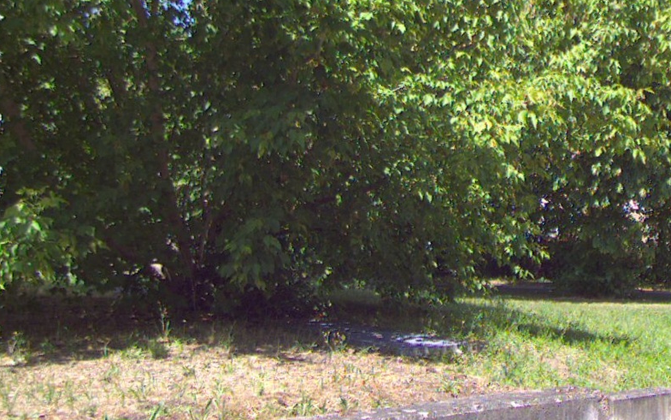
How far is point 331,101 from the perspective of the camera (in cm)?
566

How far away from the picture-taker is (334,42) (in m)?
5.95

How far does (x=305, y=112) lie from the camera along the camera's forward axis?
5.47 meters

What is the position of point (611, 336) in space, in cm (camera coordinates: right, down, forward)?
(282, 124, 849)

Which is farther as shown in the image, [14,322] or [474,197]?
[474,197]

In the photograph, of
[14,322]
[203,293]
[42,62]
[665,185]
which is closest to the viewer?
[14,322]

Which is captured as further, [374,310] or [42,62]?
[374,310]

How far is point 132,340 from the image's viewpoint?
5735 mm

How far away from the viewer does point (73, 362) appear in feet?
15.5

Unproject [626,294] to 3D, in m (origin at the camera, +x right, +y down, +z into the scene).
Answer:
(7.17, 2.00, 20.48)

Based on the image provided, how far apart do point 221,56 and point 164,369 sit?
2.47 meters

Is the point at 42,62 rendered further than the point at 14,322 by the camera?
Yes

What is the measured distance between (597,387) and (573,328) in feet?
11.6

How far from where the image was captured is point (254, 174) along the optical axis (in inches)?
228

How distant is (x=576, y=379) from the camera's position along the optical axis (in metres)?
5.18

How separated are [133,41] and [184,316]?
235 centimetres

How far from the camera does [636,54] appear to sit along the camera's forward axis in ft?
23.9

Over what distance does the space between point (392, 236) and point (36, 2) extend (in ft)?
14.8

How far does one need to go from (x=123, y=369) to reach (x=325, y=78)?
7.94 feet

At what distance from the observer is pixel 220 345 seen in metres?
5.37

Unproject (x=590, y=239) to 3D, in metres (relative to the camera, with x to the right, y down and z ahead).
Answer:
(5.99, 0.68, 19.64)

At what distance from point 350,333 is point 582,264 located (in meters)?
15.9

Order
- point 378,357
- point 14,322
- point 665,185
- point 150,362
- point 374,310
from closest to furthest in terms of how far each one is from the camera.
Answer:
1. point 150,362
2. point 378,357
3. point 14,322
4. point 374,310
5. point 665,185
